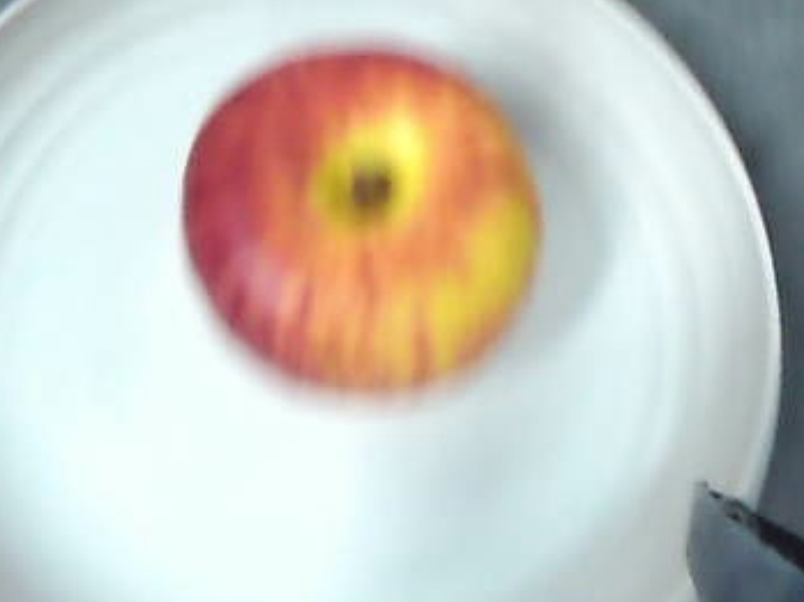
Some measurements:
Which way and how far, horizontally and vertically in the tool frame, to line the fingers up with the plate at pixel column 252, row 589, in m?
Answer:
0.023 meters to the left / 0.072 meters down
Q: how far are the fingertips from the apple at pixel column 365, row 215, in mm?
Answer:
67 millimeters
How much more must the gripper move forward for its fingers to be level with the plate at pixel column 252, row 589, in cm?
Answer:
8.2 centimeters
